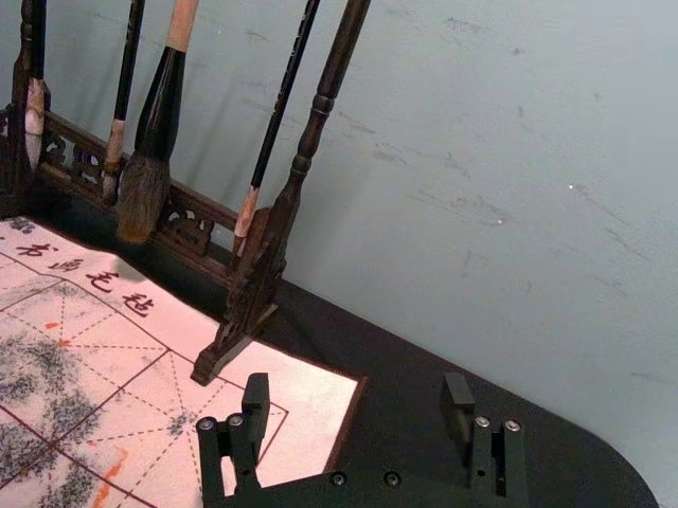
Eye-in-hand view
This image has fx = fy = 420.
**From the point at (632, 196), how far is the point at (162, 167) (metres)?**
0.365

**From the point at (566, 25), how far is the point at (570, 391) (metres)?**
0.322

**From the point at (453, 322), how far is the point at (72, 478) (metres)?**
0.323

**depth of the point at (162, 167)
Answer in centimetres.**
28.9

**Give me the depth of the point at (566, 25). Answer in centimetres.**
31.3

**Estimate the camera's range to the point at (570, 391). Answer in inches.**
15.7

